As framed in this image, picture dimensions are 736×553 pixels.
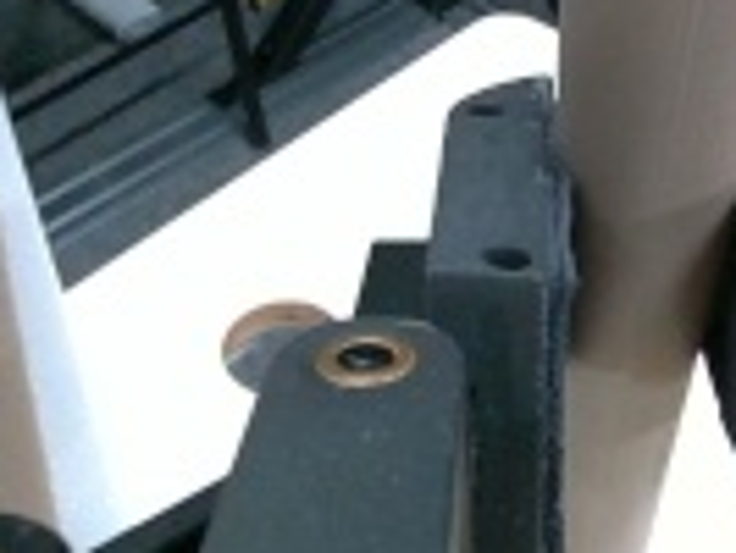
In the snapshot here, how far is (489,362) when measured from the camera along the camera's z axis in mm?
83

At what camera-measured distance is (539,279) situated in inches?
3.20

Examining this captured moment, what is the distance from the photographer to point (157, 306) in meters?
0.514

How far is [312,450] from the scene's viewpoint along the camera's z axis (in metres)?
0.069

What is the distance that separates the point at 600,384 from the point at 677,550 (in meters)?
0.352

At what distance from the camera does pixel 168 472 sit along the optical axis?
462 millimetres

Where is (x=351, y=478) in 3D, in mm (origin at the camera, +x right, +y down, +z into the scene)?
(-1, 11, 67)

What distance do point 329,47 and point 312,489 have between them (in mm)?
1647

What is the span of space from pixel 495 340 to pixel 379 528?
0.91 inches

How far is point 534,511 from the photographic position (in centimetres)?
8.7

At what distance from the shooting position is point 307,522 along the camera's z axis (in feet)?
0.208

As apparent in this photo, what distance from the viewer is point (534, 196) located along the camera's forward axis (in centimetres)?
9.1

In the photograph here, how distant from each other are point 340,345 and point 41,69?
163.1 cm

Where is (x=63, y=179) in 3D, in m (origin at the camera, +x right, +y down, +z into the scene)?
(-0.354, -0.118, 1.497)

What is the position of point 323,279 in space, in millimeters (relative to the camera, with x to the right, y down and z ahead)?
(-17, 1, 525)

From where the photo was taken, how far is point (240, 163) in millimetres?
1519

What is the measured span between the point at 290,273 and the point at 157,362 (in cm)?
6.8
